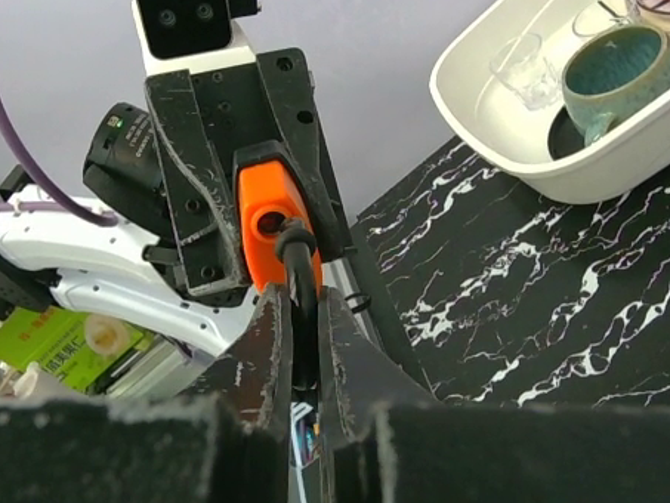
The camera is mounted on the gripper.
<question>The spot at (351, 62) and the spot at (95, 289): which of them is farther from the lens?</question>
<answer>The spot at (351, 62).</answer>
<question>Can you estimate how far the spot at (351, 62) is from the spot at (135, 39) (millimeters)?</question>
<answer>266 mm.</answer>
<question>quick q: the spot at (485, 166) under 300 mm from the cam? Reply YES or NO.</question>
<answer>NO.</answer>
